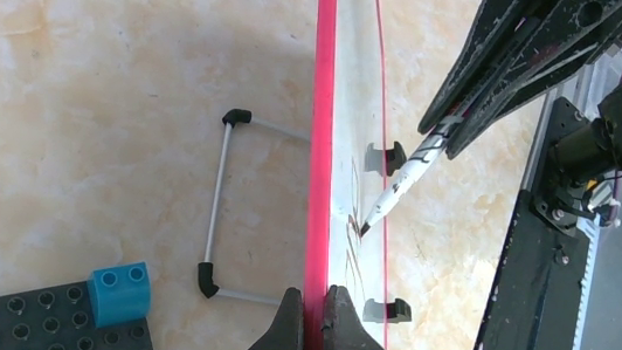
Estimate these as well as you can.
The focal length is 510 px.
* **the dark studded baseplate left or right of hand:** left
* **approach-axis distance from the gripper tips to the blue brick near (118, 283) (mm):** 90
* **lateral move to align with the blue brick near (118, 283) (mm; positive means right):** -119
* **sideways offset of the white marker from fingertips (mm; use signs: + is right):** 52
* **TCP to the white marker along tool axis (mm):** 99
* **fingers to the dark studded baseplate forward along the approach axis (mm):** 60
